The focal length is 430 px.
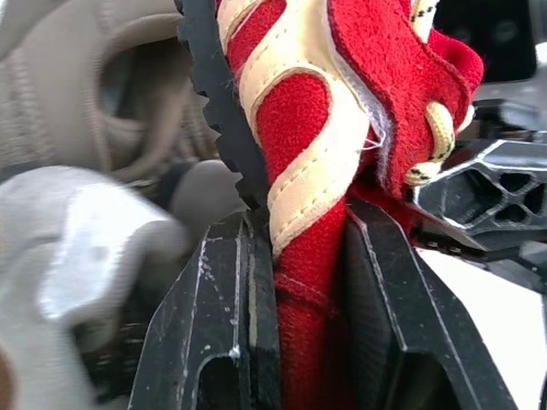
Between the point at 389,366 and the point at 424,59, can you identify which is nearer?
the point at 389,366

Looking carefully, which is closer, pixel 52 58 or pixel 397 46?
pixel 397 46

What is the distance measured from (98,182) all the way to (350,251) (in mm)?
75

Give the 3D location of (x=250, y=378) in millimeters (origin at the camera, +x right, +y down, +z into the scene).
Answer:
(-3, 24, 61)

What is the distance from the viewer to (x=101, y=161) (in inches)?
6.24

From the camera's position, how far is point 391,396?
6.3cm

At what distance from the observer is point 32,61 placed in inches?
5.37

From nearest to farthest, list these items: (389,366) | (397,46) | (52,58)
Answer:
1. (389,366)
2. (397,46)
3. (52,58)

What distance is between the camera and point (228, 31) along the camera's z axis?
0.091 metres

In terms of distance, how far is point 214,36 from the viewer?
0.347 feet

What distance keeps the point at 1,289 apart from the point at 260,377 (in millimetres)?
82

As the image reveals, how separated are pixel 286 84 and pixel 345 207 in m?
0.025

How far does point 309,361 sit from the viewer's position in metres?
0.074

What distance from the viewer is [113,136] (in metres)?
0.168

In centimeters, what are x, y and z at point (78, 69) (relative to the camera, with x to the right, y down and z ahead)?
(-6.6, -4.6, 14.3)

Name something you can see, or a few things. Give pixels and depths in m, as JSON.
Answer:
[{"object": "small silver shoe", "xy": [42, 258], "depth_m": 0.105}]

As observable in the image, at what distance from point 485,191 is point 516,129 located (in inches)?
2.09

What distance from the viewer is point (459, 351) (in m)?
0.060
